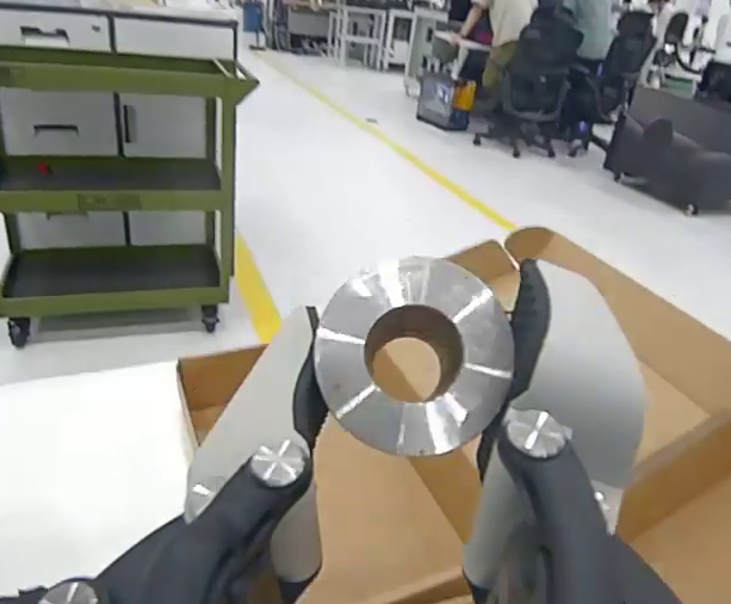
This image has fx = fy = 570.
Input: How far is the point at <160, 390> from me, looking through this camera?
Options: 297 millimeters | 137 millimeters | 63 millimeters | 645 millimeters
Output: 645 millimeters
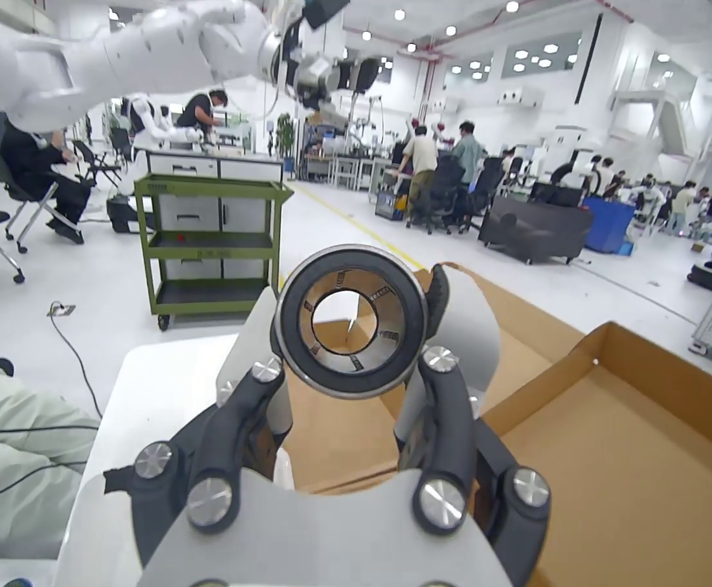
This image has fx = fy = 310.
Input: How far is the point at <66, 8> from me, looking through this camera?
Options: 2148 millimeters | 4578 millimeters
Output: 4578 millimeters
